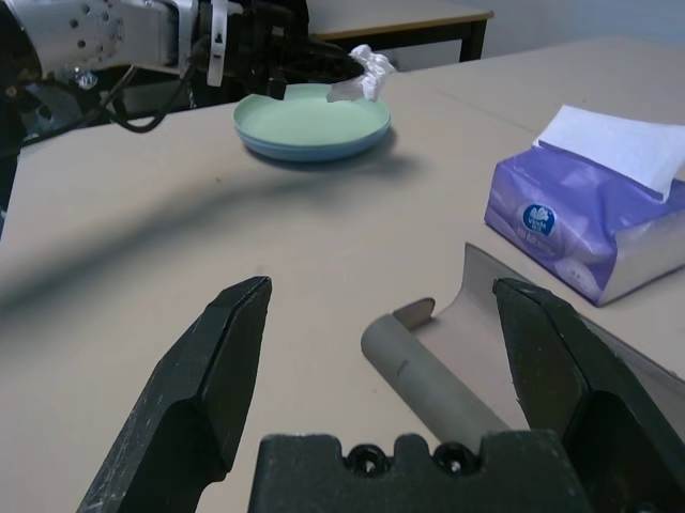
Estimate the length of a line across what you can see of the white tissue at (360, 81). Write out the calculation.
Physical size ≈ 4.5 cm
Edges: (349, 100), (378, 53)
Size in the image = √((378 − 349)² + (100 − 53)²) = 55 px
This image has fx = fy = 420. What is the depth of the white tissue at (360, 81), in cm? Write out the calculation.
Distance from the camera = focal length × physical size / size in the image = 420 × 4.5 / 55 = 34.4 cm
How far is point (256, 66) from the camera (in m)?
0.311
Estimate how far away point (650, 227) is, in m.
0.259
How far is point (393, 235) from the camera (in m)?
0.344
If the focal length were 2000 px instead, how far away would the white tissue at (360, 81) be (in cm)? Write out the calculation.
Distance from the camera = focal length × physical size / size in the image = 2000 × 4.5 / 55 = 163.6 cm
